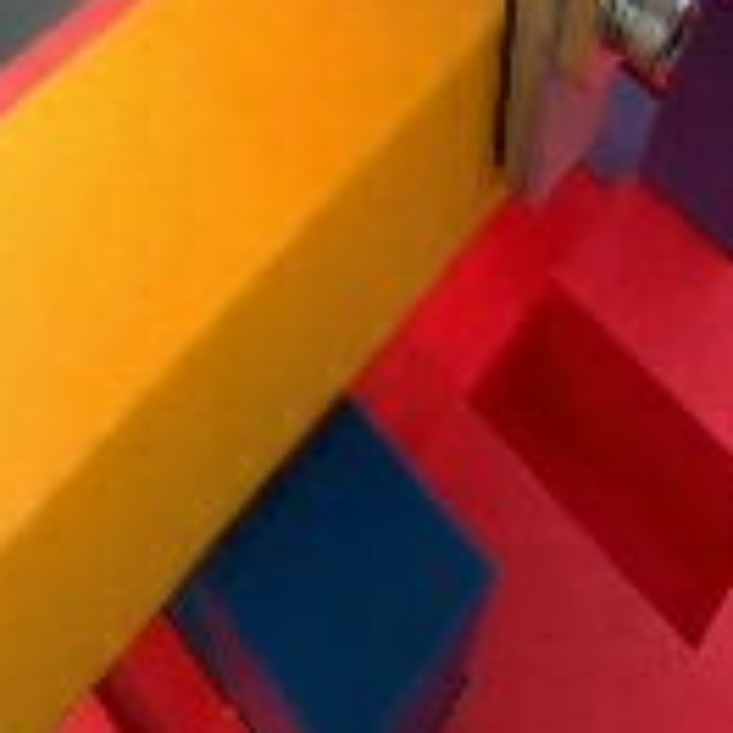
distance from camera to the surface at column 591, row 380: 8.5 inches.
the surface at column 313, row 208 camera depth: 3.9 inches.
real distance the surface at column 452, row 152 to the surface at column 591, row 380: 4.3 inches.
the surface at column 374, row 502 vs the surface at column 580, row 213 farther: The surface at column 580, row 213.
